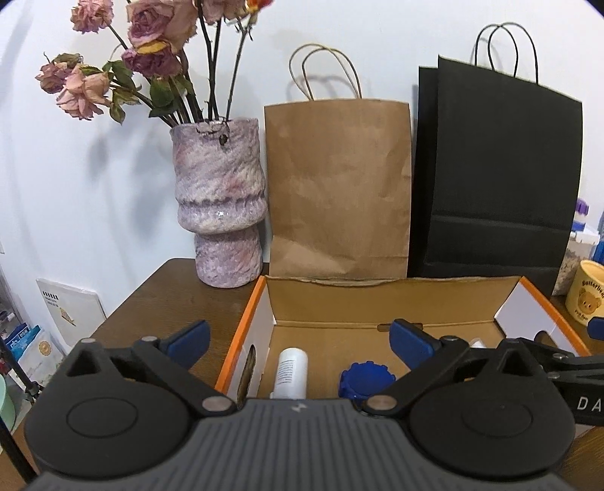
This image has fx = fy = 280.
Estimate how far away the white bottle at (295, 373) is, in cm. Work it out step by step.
Real size: about 2.7 cm
Edge pixels: (276, 372), (307, 374)
Apparent size = sqrt((307 - 276)^2 + (374 - 372)^2) = 31 px
Depth = focal length * real size / apparent size = 280 * 2.7 / 31 = 24.4 cm
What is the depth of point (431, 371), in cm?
7.2
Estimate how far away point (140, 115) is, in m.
0.427
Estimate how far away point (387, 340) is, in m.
0.303
